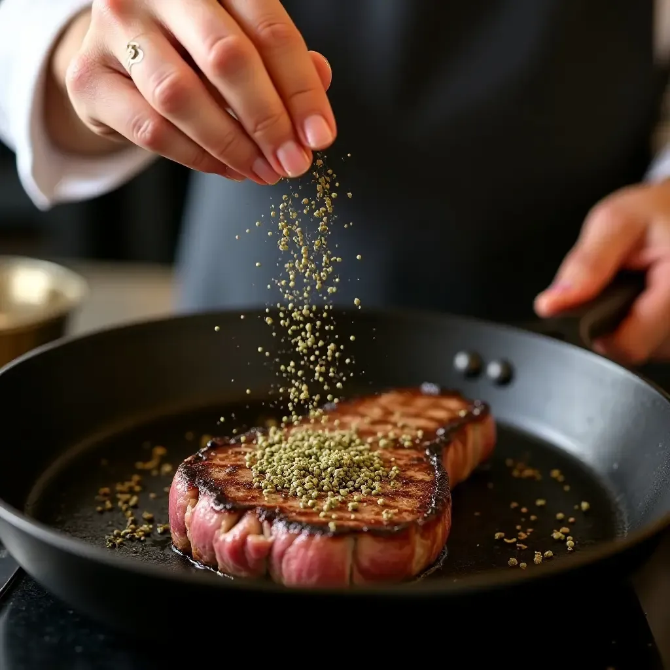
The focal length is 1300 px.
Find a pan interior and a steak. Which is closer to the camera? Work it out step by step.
Pan interior: at (473, 499), depth ≈ 59.7 cm
Steak: at (346, 528), depth ≈ 51.1 cm
Comparison: 51.1 < 59.7
Closer to the camera: steak
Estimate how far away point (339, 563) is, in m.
0.51
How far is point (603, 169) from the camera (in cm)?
79.6
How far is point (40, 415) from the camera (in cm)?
61.3
